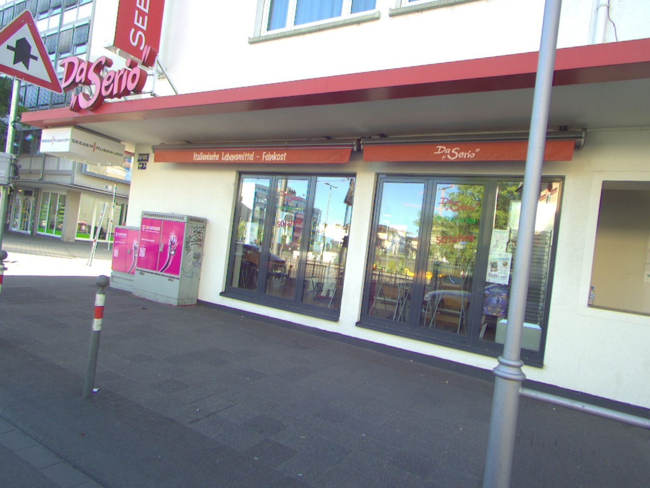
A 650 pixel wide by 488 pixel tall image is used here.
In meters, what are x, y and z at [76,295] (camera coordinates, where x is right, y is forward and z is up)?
(-4.85, 7.95, -0.96)

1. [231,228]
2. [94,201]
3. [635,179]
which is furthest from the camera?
[94,201]

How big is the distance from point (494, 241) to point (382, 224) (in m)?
1.88

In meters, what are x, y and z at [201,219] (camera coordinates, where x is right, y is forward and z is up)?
(-2.48, 8.16, 0.47)

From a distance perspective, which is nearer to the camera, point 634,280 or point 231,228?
point 634,280

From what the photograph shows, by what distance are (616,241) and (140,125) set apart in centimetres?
869

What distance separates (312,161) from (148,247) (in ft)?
13.4

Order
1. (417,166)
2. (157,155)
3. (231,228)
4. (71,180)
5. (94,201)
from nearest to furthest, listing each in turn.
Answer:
(417,166), (231,228), (157,155), (71,180), (94,201)

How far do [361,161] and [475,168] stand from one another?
5.95 ft

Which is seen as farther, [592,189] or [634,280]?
[634,280]

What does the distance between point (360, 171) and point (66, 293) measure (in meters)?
6.21

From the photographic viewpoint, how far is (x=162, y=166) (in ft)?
30.1

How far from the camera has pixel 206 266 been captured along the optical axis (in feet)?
27.0

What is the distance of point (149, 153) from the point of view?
30.9 ft

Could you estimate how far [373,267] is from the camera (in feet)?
20.9

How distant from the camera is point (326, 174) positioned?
6970 millimetres

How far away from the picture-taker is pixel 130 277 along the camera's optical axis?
8864 mm

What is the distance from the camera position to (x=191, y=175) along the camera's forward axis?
866cm

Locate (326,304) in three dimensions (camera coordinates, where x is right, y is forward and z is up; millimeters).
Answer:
(31, 8274, -1205)

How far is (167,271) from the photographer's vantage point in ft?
26.3

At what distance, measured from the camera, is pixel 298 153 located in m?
6.76

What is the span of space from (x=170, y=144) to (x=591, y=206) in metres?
8.11

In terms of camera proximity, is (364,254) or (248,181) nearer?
(364,254)
